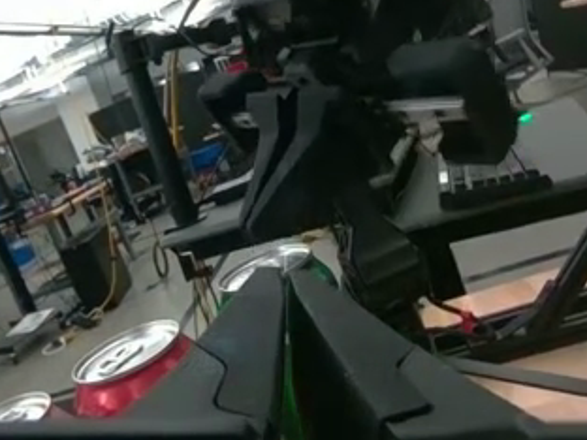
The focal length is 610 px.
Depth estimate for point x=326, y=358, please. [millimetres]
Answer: About 79 millimetres.
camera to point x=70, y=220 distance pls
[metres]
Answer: About 4.630 metres.
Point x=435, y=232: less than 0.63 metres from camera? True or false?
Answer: False.
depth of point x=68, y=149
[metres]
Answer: About 5.026 metres.
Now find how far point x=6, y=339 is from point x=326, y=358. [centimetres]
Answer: About 436.5 centimetres.
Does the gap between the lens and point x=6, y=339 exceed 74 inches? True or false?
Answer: True.
